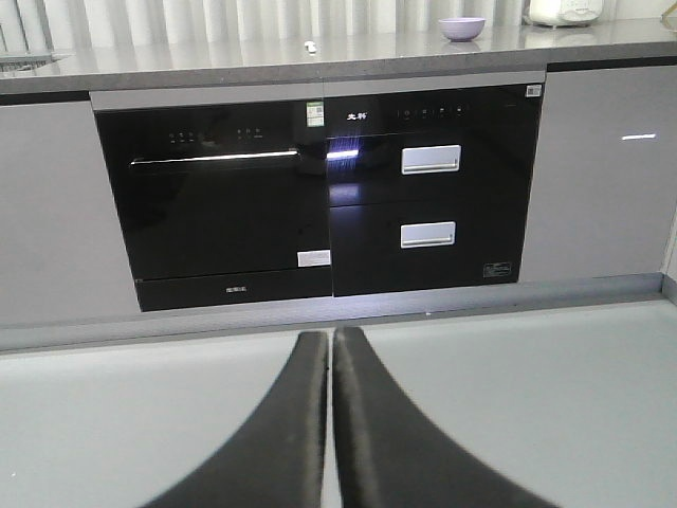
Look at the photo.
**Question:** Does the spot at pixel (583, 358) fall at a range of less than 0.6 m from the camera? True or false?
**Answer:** False

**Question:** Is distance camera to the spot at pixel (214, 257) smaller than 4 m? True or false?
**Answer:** True

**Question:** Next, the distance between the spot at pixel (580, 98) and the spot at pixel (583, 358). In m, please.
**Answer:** About 0.71 m

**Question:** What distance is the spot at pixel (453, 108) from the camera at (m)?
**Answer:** About 1.40 m

